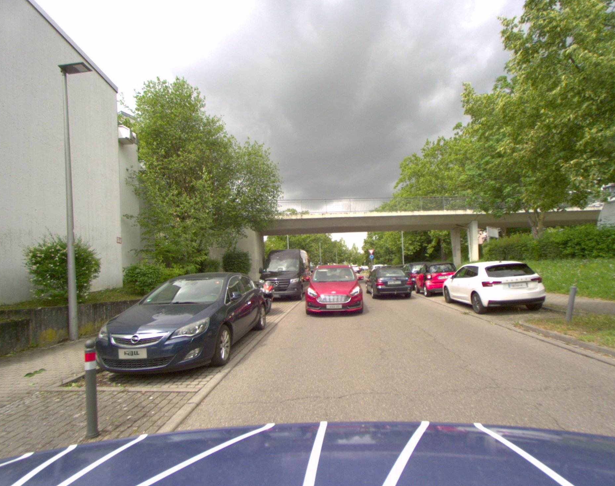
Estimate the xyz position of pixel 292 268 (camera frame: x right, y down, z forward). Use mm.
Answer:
(-724, 1376, 15701)

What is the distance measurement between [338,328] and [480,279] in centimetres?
432

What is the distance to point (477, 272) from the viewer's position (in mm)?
8439

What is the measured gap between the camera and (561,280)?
10.7 meters

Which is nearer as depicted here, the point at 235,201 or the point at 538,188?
the point at 538,188

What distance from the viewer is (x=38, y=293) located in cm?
775

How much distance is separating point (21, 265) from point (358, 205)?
20.8 m

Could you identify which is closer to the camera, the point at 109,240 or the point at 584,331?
the point at 584,331

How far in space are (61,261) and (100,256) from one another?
3574 mm

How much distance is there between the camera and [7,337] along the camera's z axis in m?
5.74

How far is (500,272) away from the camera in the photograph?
790cm

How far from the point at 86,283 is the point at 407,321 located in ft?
27.1

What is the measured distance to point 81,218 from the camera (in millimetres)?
9600

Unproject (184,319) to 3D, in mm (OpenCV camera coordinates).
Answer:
(-1843, 1180, 4600)

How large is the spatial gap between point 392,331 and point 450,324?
1842mm

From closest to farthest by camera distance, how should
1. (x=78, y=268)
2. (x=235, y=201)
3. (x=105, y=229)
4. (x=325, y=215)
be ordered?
(x=78, y=268), (x=105, y=229), (x=235, y=201), (x=325, y=215)

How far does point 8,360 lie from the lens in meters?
5.69

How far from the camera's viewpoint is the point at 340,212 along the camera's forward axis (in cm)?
2450

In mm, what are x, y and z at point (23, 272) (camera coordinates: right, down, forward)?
(-5907, 635, 6623)

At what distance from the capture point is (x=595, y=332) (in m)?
5.46

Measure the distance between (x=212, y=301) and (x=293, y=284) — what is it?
6.82m

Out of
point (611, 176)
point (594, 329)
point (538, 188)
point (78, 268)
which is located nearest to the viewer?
point (611, 176)

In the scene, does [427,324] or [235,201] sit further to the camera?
[235,201]
